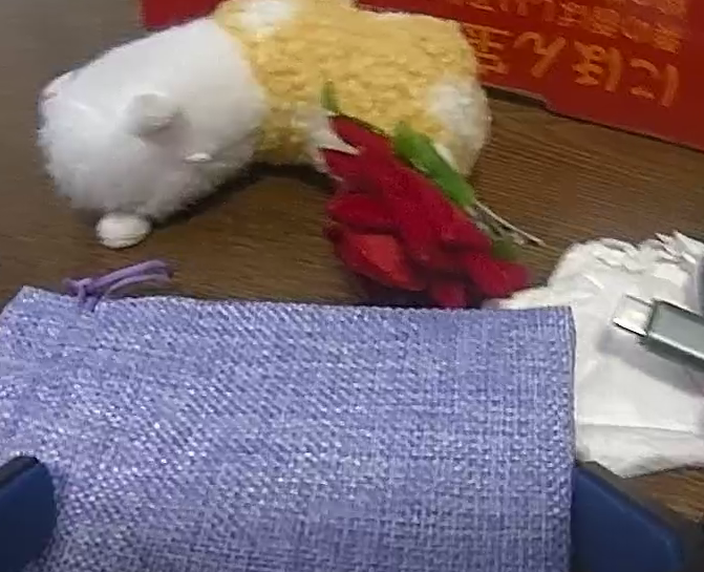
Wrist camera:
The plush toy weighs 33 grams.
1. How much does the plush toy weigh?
The plush toy weighs 33 grams.
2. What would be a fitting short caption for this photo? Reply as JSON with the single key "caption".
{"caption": "Assorted small items on a wooden table"}
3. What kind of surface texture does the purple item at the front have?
It has a coarse, woven texture like burlap.
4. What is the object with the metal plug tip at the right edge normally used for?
Charging or connecting devices
5. Along the viewing direction, how far away is the purple burlap pouch at pixel (265, 429)? No need to be exact.
6 inches.
6. Depth reading at the red fabric rose at pixel (413, 231)? No need to be exact.
7 inches.
